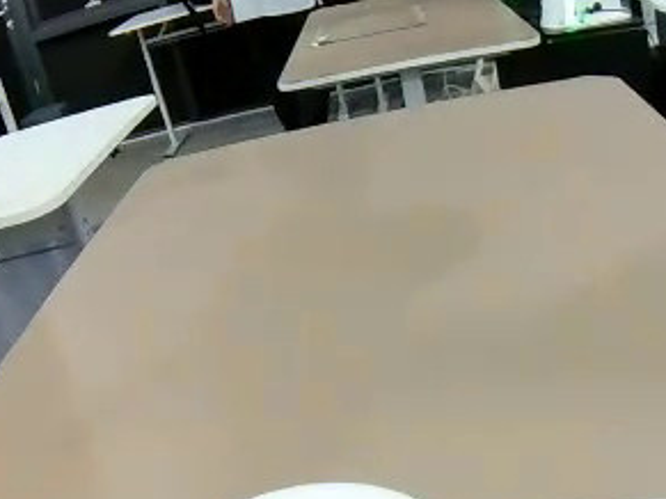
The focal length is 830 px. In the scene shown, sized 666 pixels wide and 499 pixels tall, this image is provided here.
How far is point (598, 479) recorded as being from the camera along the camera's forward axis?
352mm

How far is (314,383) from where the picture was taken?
48.3 cm

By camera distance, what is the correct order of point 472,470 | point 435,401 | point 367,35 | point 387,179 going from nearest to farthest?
point 472,470
point 435,401
point 387,179
point 367,35

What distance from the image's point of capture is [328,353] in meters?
0.510

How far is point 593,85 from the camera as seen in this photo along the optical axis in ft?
3.048

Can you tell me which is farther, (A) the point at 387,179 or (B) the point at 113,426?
(A) the point at 387,179

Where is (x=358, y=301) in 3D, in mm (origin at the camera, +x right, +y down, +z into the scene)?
(17, 35, 566)

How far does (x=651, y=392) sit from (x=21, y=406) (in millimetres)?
405

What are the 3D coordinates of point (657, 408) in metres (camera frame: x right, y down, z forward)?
(0.163, 0.078, 0.388)

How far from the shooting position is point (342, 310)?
22.13 inches

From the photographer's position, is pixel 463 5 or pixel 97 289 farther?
pixel 463 5

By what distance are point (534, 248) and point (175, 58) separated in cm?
436.5

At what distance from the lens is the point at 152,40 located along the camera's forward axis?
4310mm

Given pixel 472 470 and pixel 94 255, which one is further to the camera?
pixel 94 255

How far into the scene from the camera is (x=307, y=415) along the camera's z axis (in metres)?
0.454

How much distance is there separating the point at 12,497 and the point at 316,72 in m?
1.556

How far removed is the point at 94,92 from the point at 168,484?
4778 mm

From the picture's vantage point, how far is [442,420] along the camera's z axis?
42.0 centimetres

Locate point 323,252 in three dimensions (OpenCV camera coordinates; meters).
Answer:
(-0.007, 0.003, 0.657)

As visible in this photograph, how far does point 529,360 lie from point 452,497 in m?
0.118

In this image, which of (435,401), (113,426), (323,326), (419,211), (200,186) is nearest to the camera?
(435,401)

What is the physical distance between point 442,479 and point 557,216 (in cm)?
30.5

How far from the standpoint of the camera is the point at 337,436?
1.408ft
